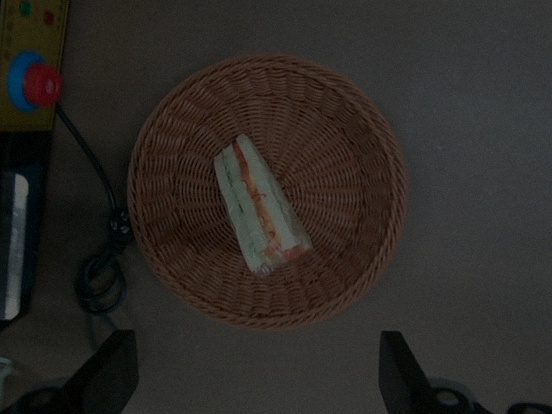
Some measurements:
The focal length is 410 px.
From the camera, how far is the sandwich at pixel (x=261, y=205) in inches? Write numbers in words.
Fifteen inches
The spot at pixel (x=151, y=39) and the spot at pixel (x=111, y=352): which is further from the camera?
The spot at pixel (x=151, y=39)
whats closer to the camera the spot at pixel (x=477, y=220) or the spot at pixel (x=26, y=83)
The spot at pixel (x=26, y=83)
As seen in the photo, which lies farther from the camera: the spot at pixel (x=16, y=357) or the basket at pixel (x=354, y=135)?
The spot at pixel (x=16, y=357)
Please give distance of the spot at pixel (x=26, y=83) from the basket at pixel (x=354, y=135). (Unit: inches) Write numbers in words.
Thirteen inches
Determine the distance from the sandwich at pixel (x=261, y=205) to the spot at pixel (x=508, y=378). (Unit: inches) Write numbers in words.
Sixteen inches
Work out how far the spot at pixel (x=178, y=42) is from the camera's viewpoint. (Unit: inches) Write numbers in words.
Eighteen inches
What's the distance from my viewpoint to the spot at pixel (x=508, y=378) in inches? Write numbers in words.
Twenty inches
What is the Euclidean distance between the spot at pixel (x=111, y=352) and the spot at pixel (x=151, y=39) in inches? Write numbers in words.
Sixteen inches
